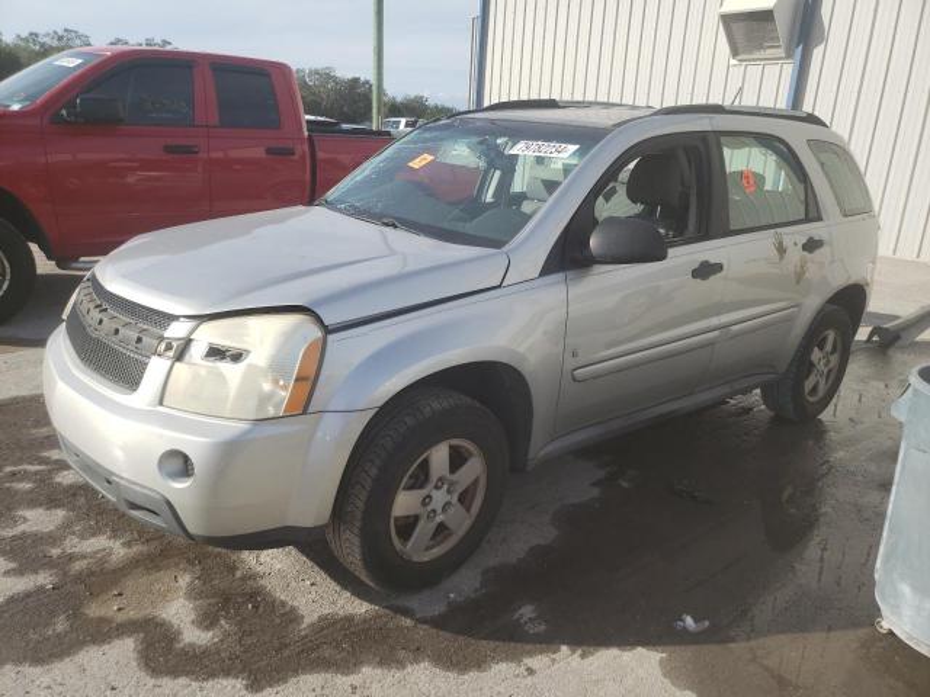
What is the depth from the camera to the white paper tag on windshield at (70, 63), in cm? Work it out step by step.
Opposite edges: (56, 62), (83, 62)
Physical size across the line of sight ≈ 21.1 cm
Size in the image = 83 - 56 = 27 px
Focal length ≈ 780 px
Distance from the camera = focal length * physical size / size in the image = 780 * 21.1 / 27 = 609.6 cm
